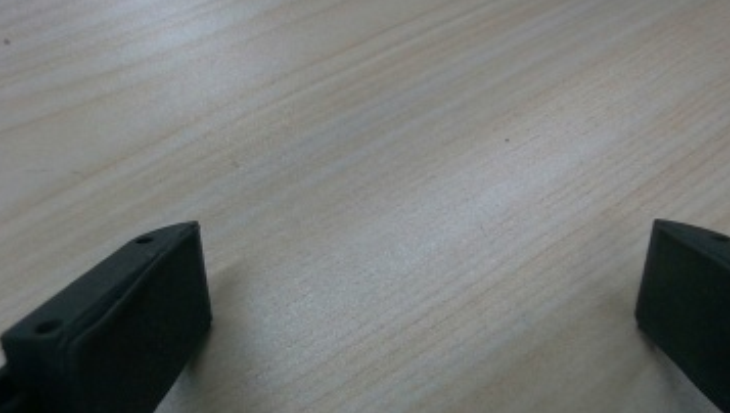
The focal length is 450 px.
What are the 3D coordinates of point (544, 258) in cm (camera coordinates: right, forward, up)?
(3.9, 9.4, -1.1)

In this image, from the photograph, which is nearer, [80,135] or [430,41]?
[80,135]

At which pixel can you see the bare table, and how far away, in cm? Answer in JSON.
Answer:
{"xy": [383, 113], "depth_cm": 10.7}

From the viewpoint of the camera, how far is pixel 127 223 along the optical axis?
84mm

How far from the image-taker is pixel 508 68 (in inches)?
4.72

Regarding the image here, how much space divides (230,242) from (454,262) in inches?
1.76

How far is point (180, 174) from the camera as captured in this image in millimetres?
92

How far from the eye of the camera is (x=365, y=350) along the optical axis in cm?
7.9

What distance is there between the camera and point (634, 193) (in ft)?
0.35

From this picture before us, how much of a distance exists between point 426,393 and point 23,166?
0.282 feet

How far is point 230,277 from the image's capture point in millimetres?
83

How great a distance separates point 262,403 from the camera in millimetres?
72

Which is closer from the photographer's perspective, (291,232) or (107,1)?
(291,232)

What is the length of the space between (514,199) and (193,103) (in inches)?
2.98

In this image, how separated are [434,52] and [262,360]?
3.48 inches

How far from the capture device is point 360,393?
75mm

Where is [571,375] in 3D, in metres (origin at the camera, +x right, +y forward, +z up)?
(0.040, 0.083, -0.032)

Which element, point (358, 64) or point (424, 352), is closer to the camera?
point (424, 352)
